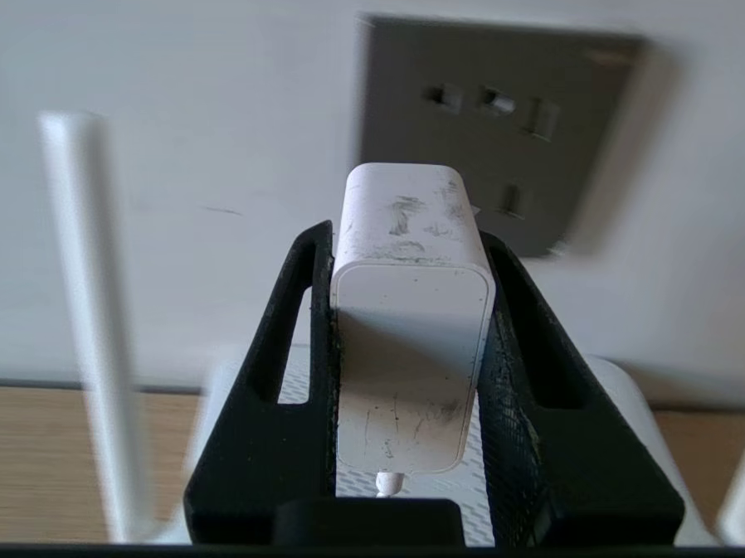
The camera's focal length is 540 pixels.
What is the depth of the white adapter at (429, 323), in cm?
9.9
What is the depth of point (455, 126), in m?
0.184
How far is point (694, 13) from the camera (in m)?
0.173
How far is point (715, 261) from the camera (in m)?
0.236
